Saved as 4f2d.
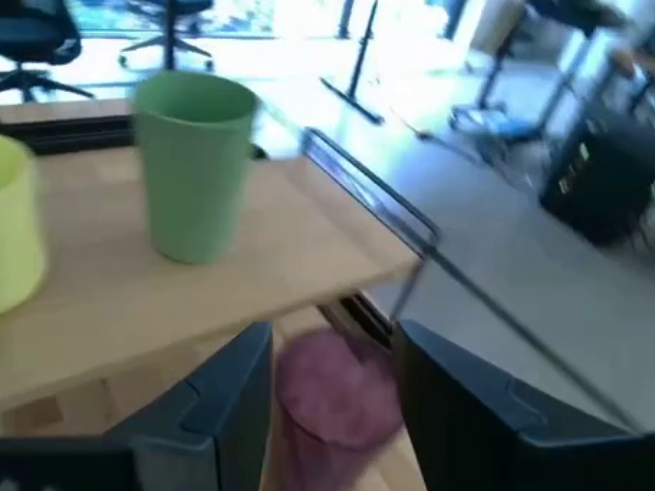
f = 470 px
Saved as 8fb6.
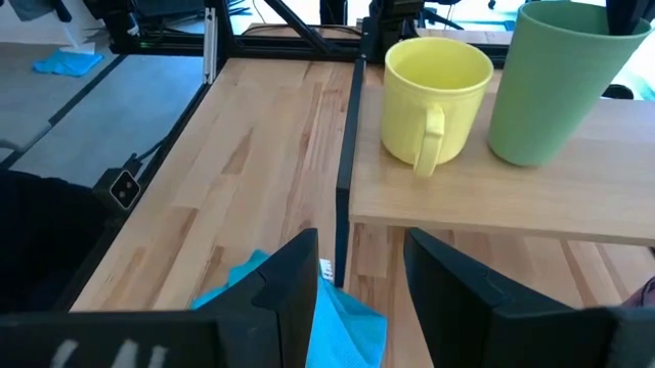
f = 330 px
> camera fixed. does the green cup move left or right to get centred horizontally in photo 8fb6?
left
